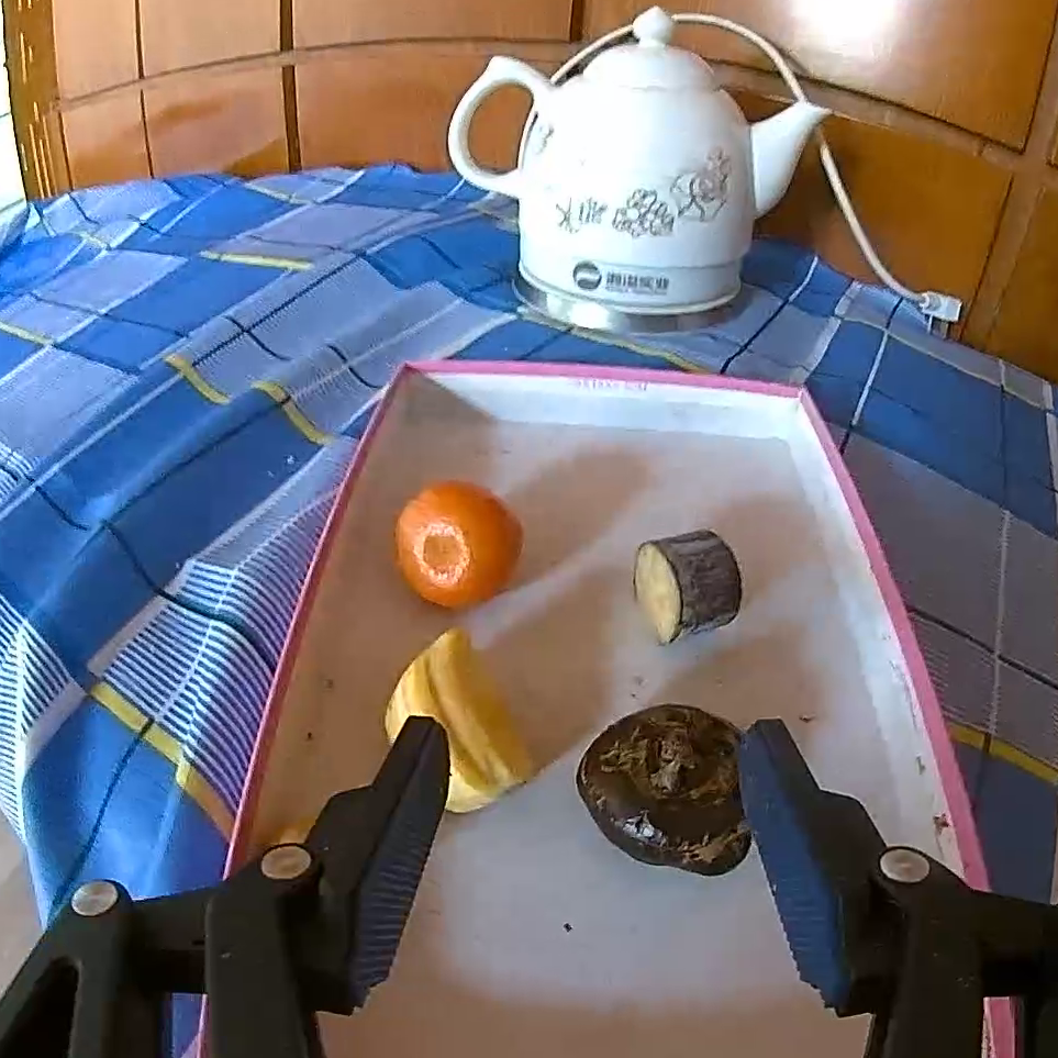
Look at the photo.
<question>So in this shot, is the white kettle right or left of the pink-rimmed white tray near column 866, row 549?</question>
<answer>Left</answer>
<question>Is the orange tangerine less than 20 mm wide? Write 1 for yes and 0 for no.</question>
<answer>0</answer>
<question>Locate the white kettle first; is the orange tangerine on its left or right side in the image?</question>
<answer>Left</answer>
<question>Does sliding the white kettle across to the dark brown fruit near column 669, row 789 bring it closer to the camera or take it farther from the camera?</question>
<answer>Closer</answer>
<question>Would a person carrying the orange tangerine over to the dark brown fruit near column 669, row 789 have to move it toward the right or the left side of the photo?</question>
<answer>Right</answer>
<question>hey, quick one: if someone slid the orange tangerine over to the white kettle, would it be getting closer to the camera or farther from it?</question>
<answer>Farther</answer>
